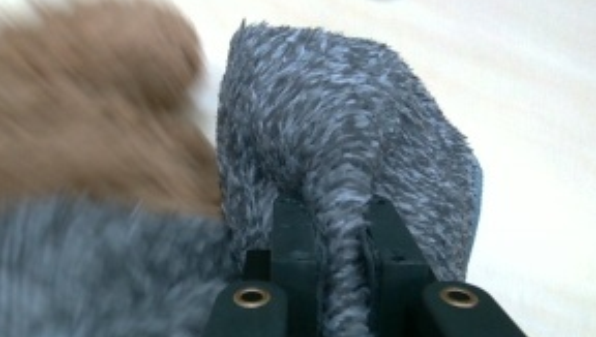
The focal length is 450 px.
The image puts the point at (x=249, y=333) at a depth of 6.1 cm.
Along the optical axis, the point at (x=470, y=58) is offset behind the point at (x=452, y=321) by 24.5 cm.
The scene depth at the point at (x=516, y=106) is 29.7 cm.
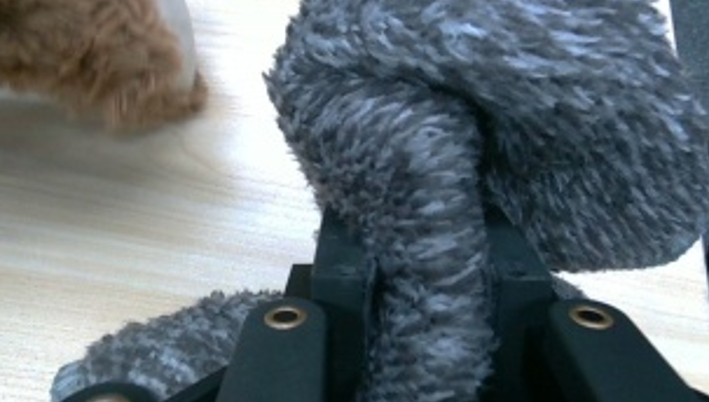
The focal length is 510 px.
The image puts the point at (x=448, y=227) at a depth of 7.4 cm.
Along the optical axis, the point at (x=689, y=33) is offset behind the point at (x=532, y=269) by 94.9 cm.
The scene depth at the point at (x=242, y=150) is 20.8 cm.
